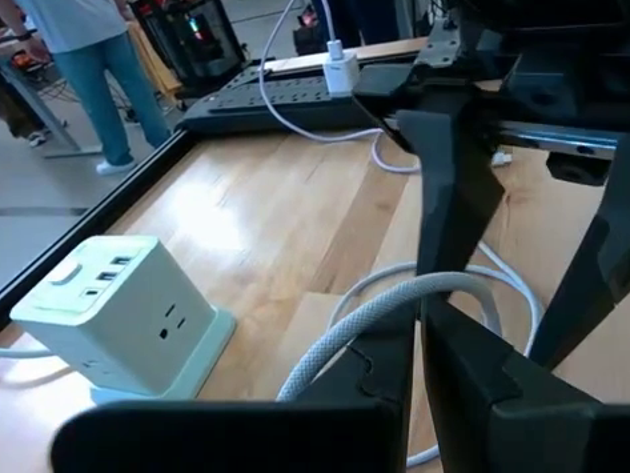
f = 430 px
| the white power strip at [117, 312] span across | 4 inches |
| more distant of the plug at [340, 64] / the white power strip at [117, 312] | the plug |
